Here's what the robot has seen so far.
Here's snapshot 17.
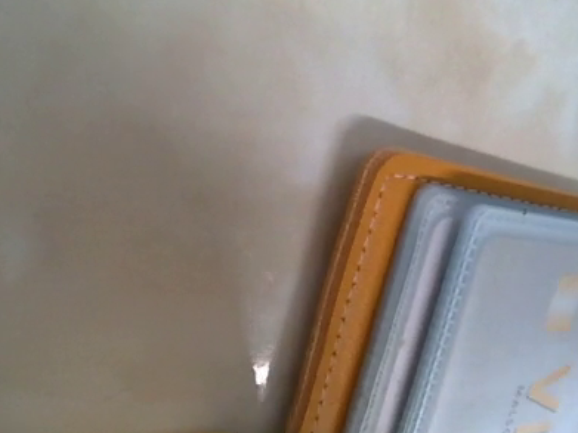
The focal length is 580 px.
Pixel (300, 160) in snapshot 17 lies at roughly 0.09 m from the camera.
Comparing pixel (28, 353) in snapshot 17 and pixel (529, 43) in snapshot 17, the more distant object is pixel (529, 43) in snapshot 17.
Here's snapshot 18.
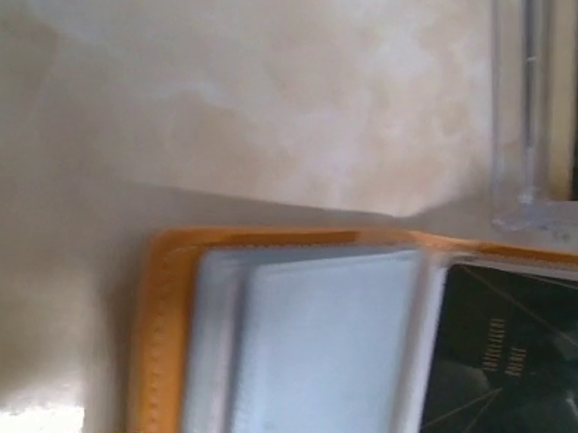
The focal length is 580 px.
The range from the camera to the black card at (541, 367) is 0.15 m.
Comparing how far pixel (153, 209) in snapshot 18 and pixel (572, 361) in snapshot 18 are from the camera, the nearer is pixel (153, 209) in snapshot 18.
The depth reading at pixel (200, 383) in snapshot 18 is 0.11 m.
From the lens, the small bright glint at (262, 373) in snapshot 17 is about 0.09 m away.
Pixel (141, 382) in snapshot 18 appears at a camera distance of 0.11 m.
